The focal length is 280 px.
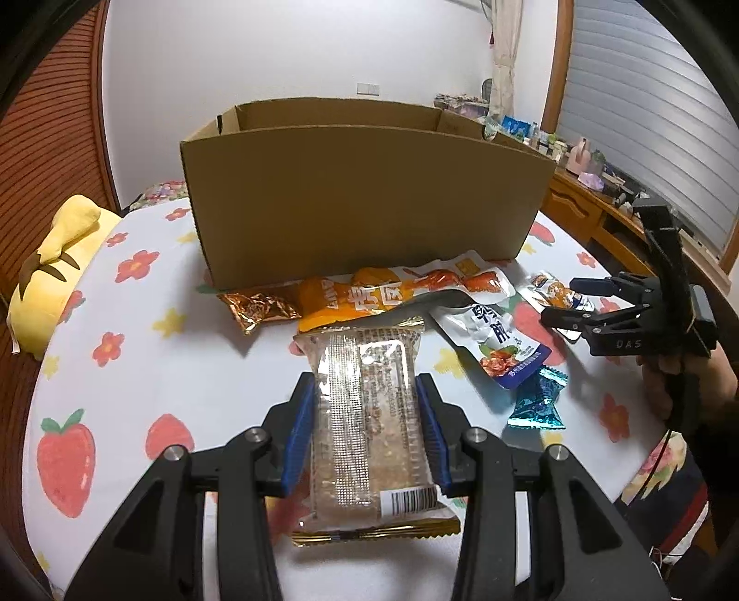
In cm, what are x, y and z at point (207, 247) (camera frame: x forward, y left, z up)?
(17.6, 11.3, 4.2)

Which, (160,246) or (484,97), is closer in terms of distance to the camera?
(160,246)

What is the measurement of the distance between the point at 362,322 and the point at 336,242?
6.2 cm

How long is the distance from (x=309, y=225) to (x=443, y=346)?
0.125 metres

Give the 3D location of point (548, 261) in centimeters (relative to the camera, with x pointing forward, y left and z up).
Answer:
(29.5, -22.2, 5.5)

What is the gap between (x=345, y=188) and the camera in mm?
174

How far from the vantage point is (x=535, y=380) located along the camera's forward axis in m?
0.161

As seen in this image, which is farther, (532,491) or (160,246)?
(160,246)

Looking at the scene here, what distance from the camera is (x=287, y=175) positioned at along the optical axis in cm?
15.6

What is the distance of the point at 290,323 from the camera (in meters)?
0.193

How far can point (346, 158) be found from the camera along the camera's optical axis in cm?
15.9

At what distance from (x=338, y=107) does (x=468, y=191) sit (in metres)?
0.242

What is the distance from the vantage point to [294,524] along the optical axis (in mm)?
103

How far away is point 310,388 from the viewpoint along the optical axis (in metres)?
0.106

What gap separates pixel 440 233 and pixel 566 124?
197.5cm

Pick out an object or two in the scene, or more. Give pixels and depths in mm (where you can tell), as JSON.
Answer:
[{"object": "long orange snack bag", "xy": [397, 291], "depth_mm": 199}, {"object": "teal candy", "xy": [537, 403], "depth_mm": 141}, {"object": "clear-wrapped brown cake bar", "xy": [370, 415]}, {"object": "yellow plush toy", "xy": [50, 263]}, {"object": "open cardboard box", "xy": [365, 204], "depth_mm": 188}]

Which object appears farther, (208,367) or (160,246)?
(160,246)

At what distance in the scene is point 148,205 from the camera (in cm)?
84.3
